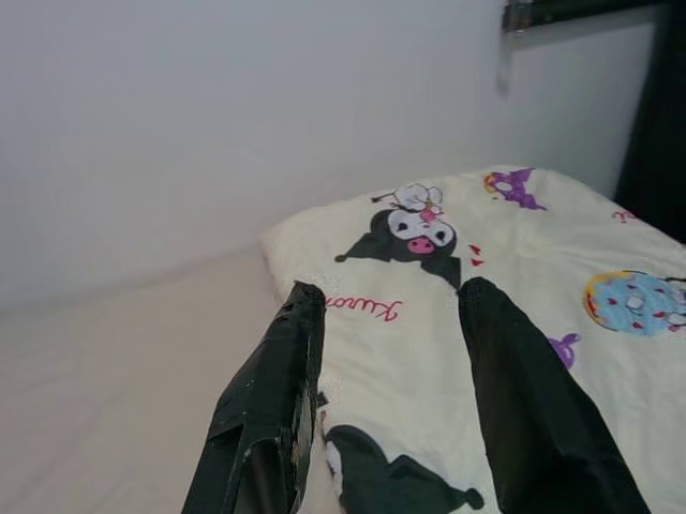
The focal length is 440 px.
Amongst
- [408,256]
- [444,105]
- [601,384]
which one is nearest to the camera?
[601,384]

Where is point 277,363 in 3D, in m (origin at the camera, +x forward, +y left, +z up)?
(0.075, 0.012, -0.018)

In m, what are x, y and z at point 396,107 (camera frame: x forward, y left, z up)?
(0.855, -0.091, 0.288)

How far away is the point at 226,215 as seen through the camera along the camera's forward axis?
2.746 feet

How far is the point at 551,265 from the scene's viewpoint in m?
0.700

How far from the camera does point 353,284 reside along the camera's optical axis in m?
0.675

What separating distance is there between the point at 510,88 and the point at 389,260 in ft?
1.610

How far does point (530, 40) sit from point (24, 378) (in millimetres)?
1117

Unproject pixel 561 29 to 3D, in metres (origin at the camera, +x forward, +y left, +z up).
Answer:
(0.891, -0.430, 0.460)

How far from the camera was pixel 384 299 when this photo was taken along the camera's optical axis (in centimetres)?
64.8

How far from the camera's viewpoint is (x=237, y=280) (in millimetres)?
824

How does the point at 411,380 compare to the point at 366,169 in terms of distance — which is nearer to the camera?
the point at 411,380

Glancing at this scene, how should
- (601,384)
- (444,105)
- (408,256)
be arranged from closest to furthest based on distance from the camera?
(601,384)
(408,256)
(444,105)

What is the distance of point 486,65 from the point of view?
0.877m

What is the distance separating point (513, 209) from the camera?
81.7 cm

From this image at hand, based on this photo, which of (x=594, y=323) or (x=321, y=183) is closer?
(x=594, y=323)

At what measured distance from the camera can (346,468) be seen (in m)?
0.445

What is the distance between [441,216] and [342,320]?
299 mm

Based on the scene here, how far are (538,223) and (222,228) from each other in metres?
0.586

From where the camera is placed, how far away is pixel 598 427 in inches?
2.59

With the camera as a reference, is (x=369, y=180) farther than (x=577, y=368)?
Yes

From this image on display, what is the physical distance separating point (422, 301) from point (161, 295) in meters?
0.491

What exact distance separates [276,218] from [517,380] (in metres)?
0.822
